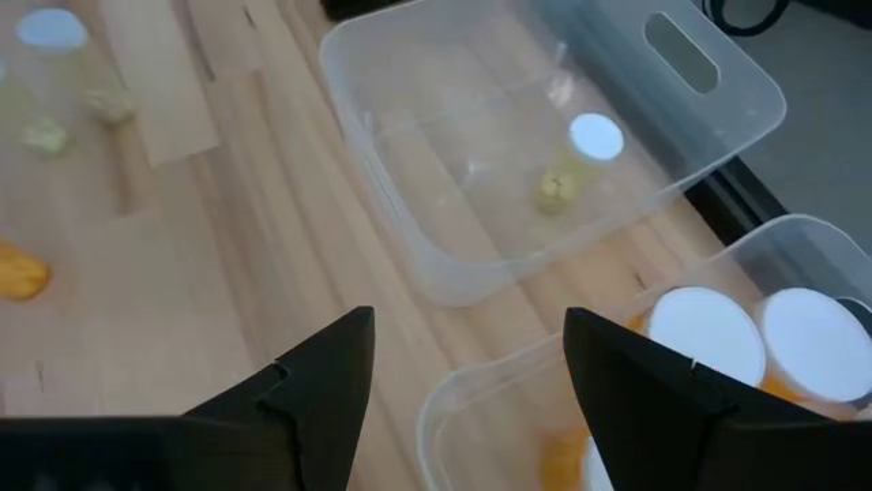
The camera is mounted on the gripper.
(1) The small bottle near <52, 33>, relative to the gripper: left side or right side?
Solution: It's left for the small bottle near <52, 33>.
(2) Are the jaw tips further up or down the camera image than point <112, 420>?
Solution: The jaw tips are further up in the camera image.
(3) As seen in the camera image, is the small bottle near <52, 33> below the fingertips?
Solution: No.
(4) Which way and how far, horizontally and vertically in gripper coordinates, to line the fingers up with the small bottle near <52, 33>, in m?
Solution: The gripper should go 0.200m left and 0.079m up.
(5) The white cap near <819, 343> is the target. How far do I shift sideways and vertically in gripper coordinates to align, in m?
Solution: It's 0.141m right and 0.039m down.
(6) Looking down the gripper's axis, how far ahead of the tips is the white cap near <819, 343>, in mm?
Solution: About 52mm.
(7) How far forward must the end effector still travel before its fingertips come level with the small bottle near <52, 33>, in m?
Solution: Approximately 0.145m.
